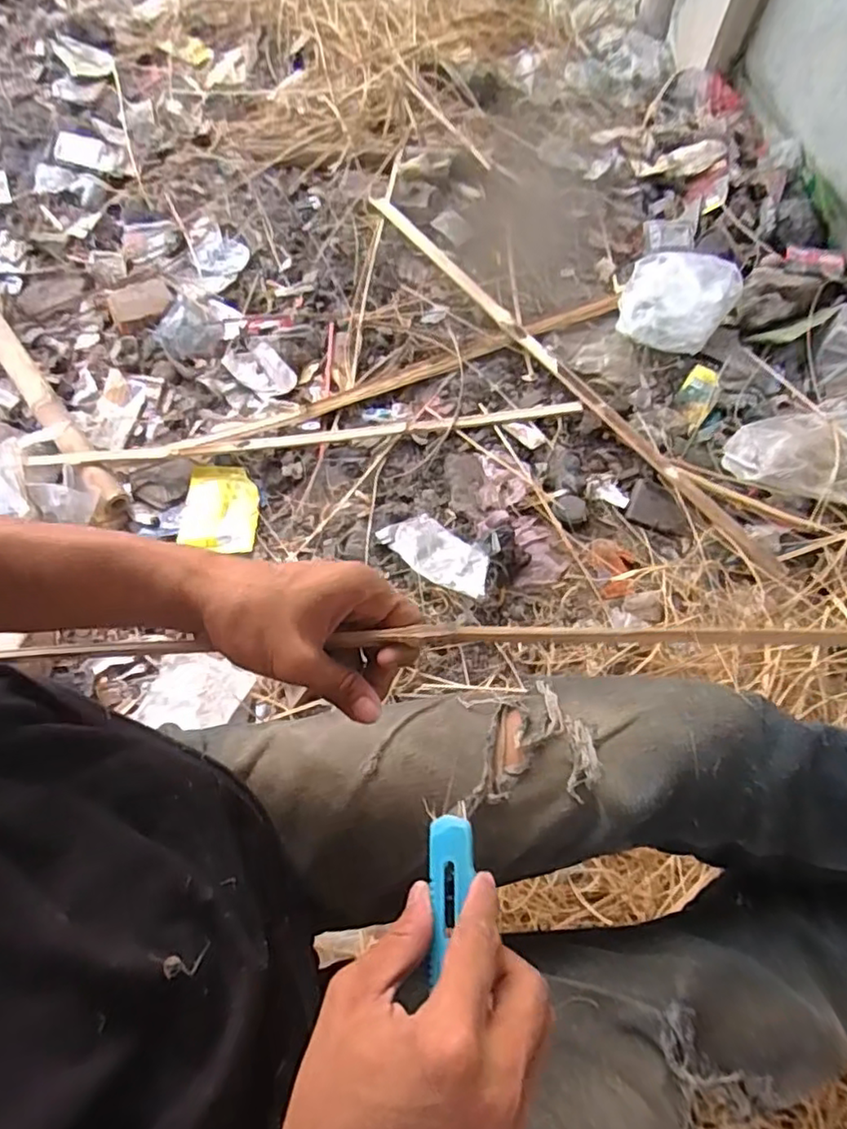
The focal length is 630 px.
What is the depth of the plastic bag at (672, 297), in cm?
97.1
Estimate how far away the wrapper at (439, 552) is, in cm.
81.7
